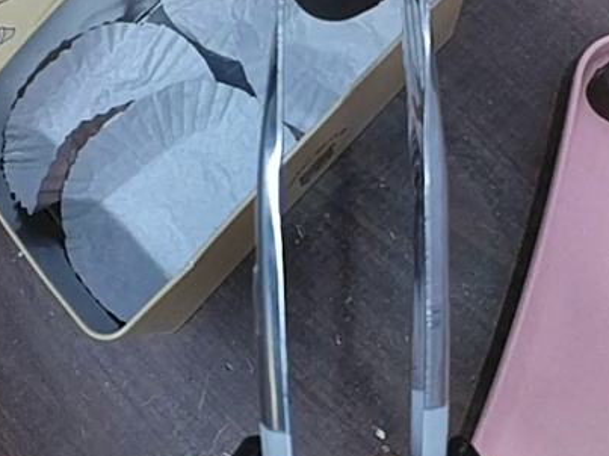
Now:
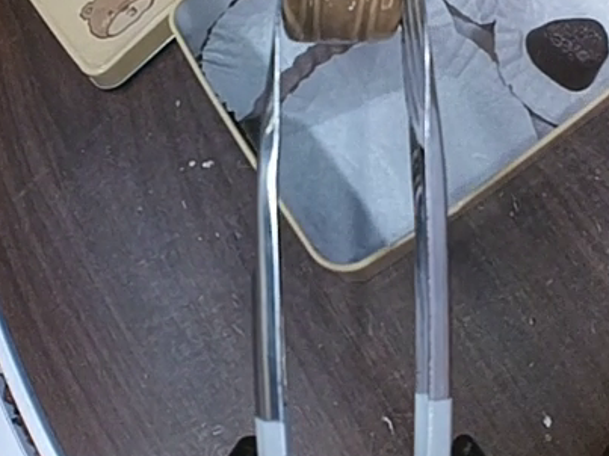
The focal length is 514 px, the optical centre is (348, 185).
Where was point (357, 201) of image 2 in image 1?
[150, 261]
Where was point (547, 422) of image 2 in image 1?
[380, 434]
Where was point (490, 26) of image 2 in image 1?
[243, 62]
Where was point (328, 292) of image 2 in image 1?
[148, 347]
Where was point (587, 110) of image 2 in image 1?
[308, 137]
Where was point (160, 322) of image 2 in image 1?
[28, 398]
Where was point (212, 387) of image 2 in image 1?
[79, 448]
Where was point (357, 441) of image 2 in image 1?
out of view
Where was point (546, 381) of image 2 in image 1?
[368, 395]
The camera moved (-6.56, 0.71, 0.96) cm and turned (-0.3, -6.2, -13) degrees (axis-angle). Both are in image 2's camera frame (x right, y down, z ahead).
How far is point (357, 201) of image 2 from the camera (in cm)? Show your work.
Match in image 1: (150, 261)
Lens distortion: too large to triangulate
Estimated depth ≈ 19.1 cm
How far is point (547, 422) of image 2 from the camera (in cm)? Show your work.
Match in image 1: (380, 434)
Lens distortion: too large to triangulate
Estimated depth ≈ 17.1 cm
